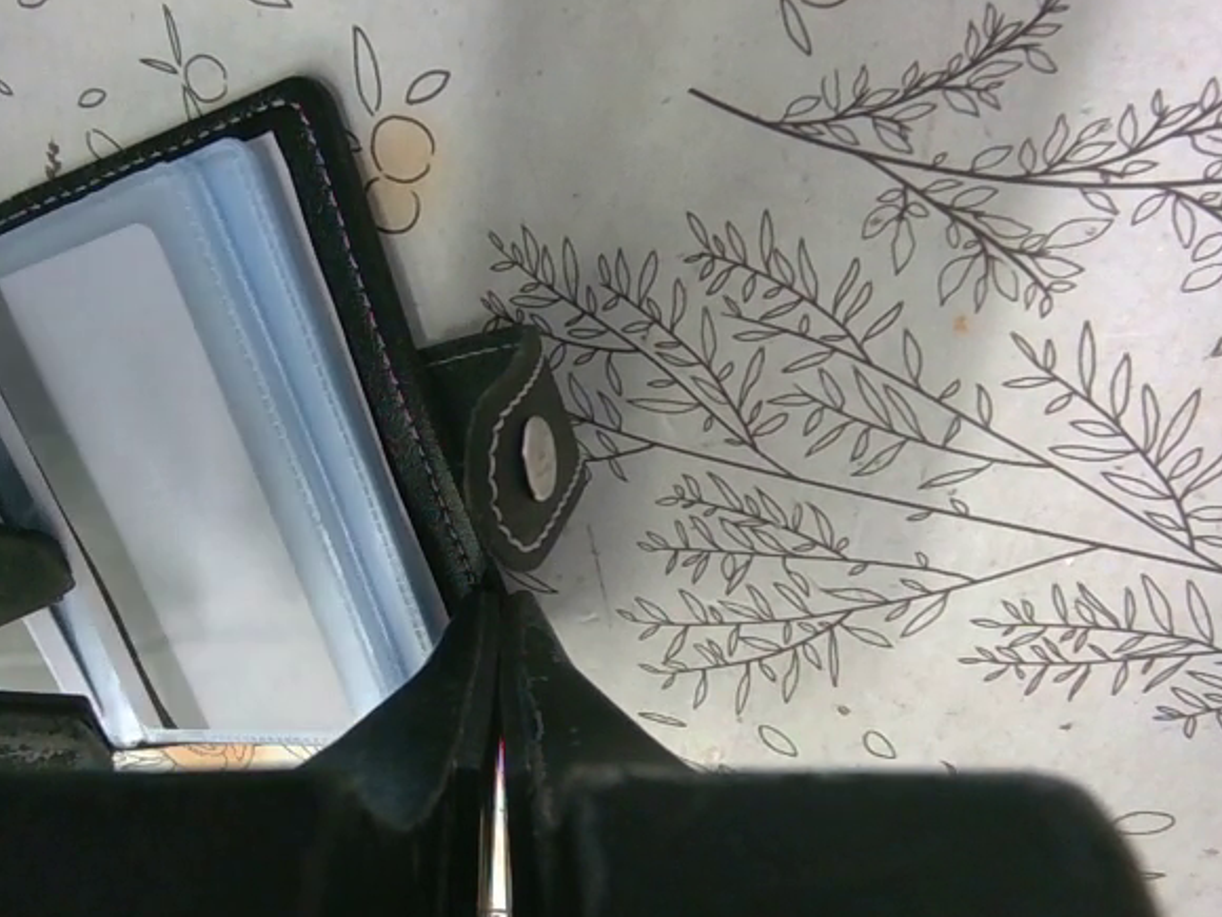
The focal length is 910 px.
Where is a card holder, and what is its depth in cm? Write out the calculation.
Pixel: (108, 372)
Endpoints: (14, 203), (240, 739)
Size in pixels = √((240 − 14)² + (739 − 203)²) = 582 px
True size ≈ 9.9 cm
Distance = focal length × true size ÷ size in pixels = 910 × 9.9 ÷ 582 = 15.5 cm
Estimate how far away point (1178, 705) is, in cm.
12.9
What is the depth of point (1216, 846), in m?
0.136
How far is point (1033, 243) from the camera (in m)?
0.112
